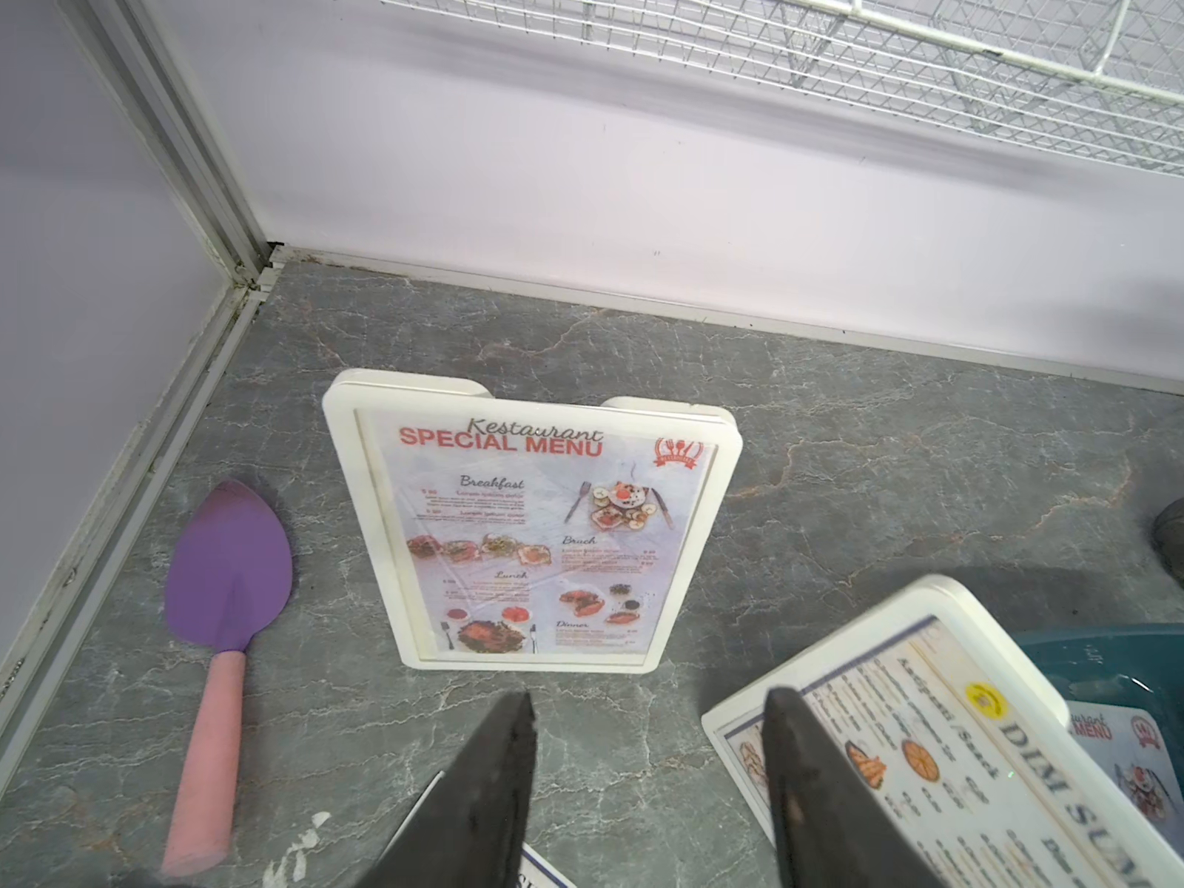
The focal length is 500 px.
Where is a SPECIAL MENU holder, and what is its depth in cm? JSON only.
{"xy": [528, 524], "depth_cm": 24.1}
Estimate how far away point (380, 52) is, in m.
0.37
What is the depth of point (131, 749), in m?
0.29
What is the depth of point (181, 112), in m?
0.40
